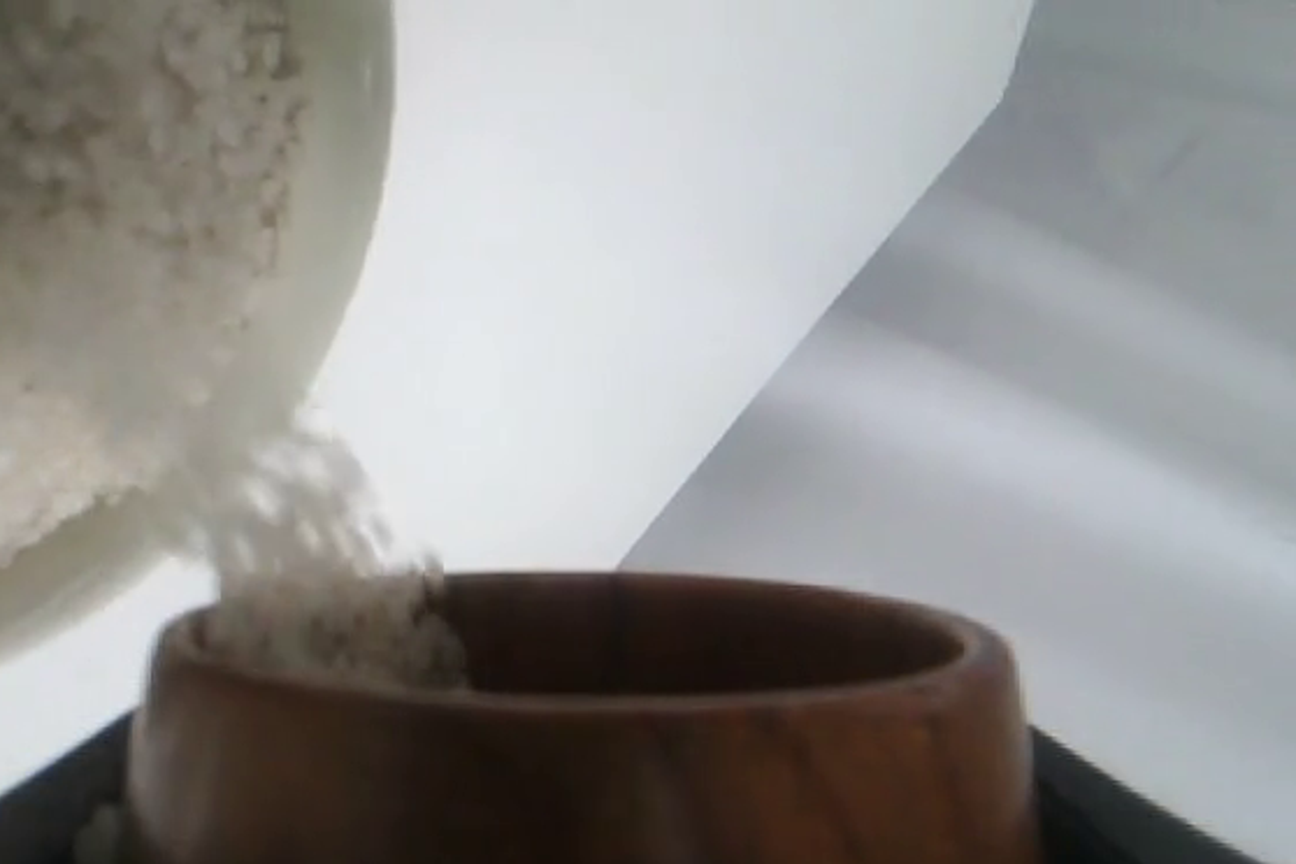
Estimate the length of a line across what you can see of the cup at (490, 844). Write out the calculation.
True span ≈ 7.3 cm
Edge pixels: (80, 844), (1037, 844)
Span in pixels = 1037 - 80 = 957 px
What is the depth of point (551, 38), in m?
0.280
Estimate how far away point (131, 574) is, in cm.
17.1
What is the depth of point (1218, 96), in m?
0.748
